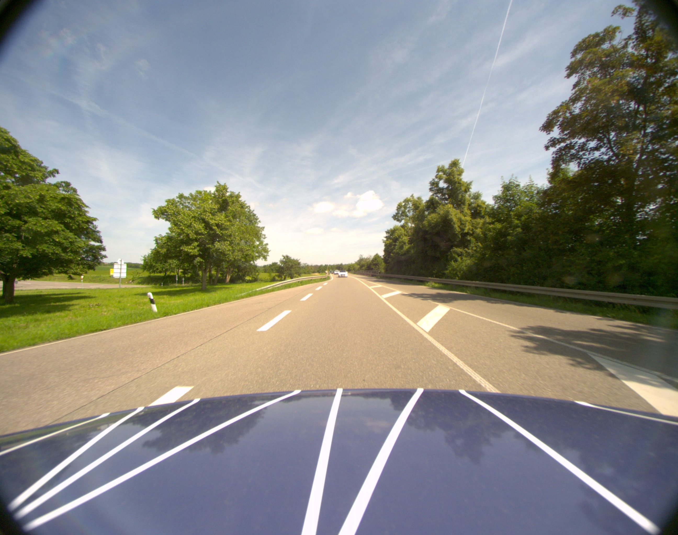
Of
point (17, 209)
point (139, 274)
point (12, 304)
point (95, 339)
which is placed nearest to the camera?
point (95, 339)

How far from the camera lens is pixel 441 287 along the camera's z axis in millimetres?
19617

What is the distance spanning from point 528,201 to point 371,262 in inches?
2311

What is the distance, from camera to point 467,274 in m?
20.4

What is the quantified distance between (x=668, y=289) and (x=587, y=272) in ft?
8.54

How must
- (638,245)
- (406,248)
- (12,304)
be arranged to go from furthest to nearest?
(406,248) → (12,304) → (638,245)

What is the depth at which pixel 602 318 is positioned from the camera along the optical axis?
776 centimetres

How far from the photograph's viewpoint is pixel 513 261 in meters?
14.2

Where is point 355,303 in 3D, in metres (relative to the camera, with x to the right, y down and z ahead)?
(0.68, 1.56, 11.02)

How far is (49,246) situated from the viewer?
38.0 ft

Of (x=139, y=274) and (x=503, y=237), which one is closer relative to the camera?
(x=503, y=237)

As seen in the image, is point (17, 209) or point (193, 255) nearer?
point (17, 209)

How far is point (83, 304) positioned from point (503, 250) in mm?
31167

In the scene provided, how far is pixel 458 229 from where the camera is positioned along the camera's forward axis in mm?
20652

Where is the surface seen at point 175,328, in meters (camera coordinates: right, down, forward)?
(-5.17, 1.83, 7.46)

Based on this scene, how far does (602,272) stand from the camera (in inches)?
387

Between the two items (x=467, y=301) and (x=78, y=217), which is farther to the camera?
(x=78, y=217)

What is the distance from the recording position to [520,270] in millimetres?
14182

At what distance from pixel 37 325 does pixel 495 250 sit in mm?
24474

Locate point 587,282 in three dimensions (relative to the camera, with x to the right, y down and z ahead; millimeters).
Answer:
(10824, 554, 10411)

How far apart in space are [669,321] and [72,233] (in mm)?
25750

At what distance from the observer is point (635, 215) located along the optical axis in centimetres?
904

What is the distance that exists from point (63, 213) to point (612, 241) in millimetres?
26072
